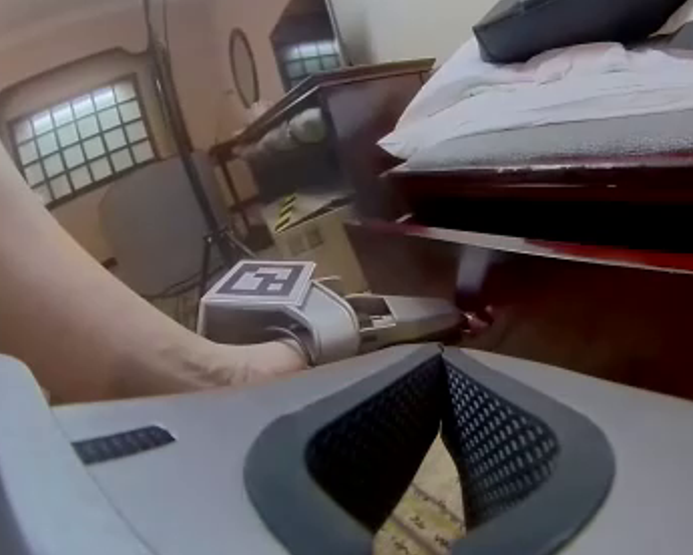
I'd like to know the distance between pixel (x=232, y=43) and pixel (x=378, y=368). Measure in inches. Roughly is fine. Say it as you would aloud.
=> One hundred twenty-nine inches.
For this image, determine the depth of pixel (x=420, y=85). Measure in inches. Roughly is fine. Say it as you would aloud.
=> Thirty-three inches.
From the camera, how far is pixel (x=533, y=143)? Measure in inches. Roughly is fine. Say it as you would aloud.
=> Nine inches.
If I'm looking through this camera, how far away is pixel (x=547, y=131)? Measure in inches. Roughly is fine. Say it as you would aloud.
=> Nine inches.
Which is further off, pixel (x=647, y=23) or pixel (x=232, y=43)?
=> Pixel (x=232, y=43).
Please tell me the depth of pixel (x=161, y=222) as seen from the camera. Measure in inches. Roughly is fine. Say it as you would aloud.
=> Sixty-five inches.
